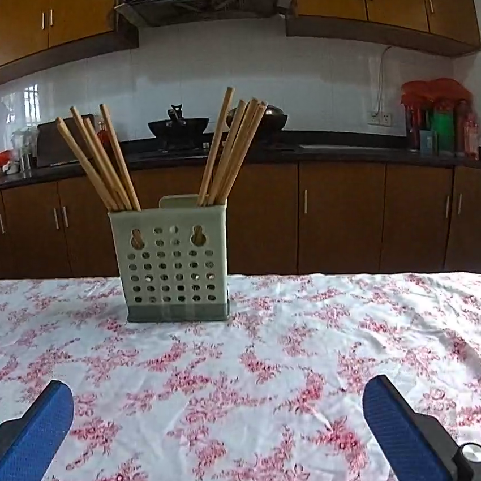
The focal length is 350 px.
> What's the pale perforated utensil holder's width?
around 12.8 cm
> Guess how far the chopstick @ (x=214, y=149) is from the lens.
around 32.2 cm
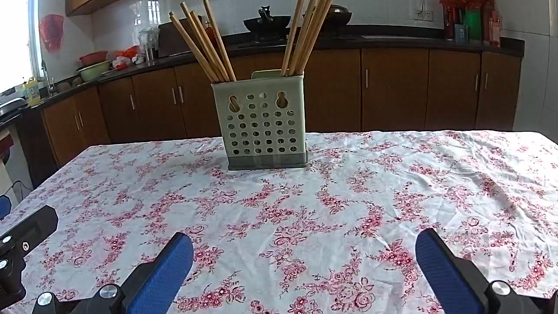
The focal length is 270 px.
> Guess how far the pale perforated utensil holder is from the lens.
around 37.9 cm
